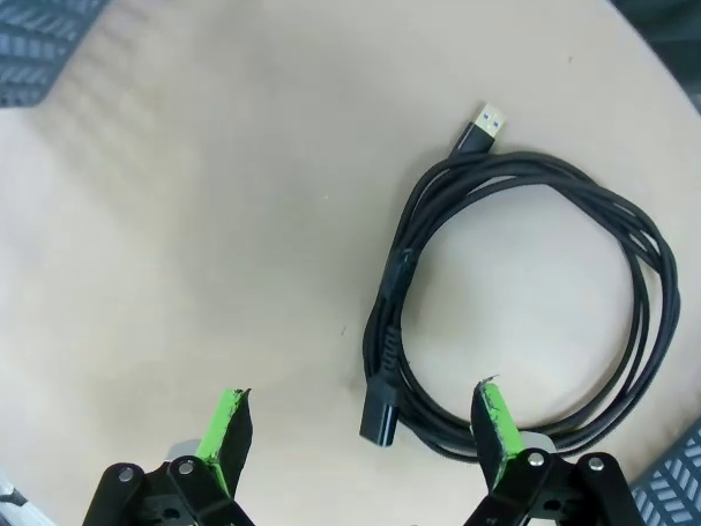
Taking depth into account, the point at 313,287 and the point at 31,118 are 206mm apart.
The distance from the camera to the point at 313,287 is 203mm.
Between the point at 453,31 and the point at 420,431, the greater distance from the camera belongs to the point at 420,431.
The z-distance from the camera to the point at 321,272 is 201mm.
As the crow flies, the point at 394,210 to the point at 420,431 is 114mm.
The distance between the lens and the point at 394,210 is 192mm.
